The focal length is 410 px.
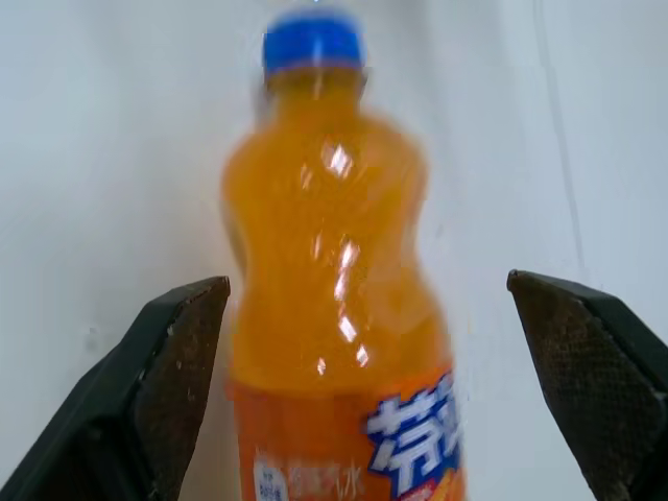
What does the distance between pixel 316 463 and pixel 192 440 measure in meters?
0.03

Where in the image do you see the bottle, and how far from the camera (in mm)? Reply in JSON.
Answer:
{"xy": [334, 271], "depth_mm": 100}

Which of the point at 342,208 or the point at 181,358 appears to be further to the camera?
the point at 342,208

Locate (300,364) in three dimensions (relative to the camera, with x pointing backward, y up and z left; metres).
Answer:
(-0.095, -0.027, 0.007)

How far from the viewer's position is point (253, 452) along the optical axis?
0.10m

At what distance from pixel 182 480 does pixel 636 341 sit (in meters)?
0.08

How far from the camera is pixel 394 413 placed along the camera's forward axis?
0.09m

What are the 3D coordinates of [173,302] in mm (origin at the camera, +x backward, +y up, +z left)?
(-76, -10, 29)

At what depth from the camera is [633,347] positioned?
64 millimetres

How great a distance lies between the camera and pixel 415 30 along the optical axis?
172mm

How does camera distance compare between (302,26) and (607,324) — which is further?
(302,26)

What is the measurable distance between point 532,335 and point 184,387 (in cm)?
7.4

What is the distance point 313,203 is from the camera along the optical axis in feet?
0.34

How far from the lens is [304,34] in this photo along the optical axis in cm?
10.6

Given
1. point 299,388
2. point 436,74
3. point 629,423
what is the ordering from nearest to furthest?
1. point 629,423
2. point 299,388
3. point 436,74

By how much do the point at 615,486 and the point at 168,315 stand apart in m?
0.08

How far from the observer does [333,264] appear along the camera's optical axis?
101mm

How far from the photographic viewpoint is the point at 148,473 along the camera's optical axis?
62 millimetres
